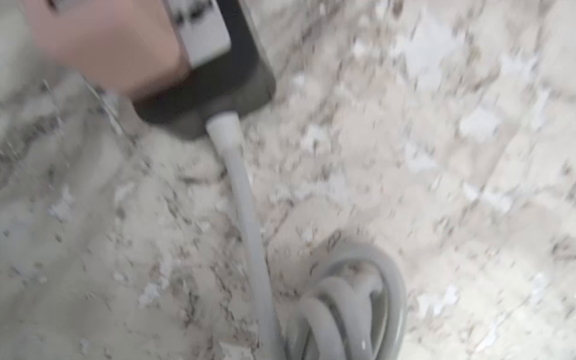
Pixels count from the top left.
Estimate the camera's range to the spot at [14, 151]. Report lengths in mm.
190
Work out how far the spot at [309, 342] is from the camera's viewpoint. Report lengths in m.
0.131
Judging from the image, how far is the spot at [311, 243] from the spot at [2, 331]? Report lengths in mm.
146
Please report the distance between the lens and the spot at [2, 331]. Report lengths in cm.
18.5
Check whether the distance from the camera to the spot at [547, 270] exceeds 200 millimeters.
No.
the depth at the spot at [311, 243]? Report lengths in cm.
16.9
